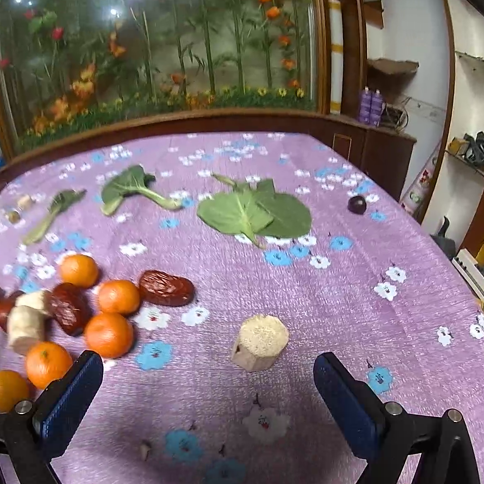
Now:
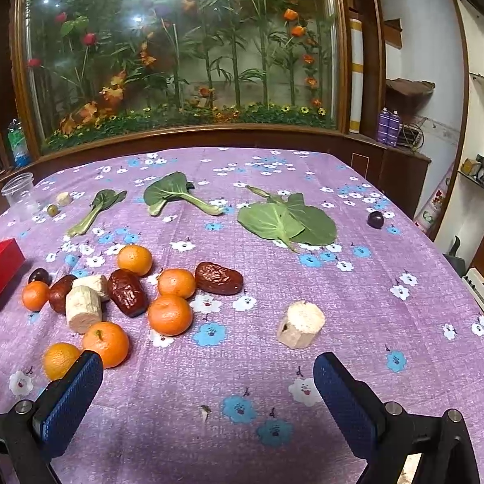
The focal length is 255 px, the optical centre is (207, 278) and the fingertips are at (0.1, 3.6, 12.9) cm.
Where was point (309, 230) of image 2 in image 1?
[279, 221]
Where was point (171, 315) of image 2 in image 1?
[107, 338]
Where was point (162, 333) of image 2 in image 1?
[103, 356]
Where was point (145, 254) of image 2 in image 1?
[88, 264]
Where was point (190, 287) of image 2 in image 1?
[131, 302]
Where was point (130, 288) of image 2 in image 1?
[68, 306]
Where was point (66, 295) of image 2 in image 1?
[8, 316]
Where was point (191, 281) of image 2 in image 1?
[133, 294]
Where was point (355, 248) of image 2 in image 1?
[332, 239]
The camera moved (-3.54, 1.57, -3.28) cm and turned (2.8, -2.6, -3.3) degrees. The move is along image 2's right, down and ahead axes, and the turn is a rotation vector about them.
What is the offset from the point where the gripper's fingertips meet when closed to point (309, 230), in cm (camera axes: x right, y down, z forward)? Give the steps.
In image 1: (279, 221)
Lens distortion: too large to triangulate
Depth ≈ 30.9 cm
Right of the camera ≈ 13.3 cm
Down from the camera ≈ -6.3 cm
Offset = (right, down, depth) - fingertips = (13.3, -6.3, 30.9) - (0.1, 3.6, 12.9) = (13.2, -9.9, 18.0) cm
Between the fingers? no
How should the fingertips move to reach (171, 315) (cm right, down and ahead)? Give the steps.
In image 1: (107, 338)
Lens distortion: too large to triangulate
Depth ≈ 19.2 cm
Right of the camera = (x - centre x) * depth / focal length = (171 - 207) * 19.2 / 255 = -2.7 cm
Down from the camera = (y - centre y) * depth / focal length = (315 - 278) * 19.2 / 255 = 2.8 cm
Offset = (right, down, depth) - fingertips = (-2.7, 2.8, 19.2) - (0.1, 3.6, 12.9) = (-2.8, -0.8, 6.3) cm
Between the fingers? no
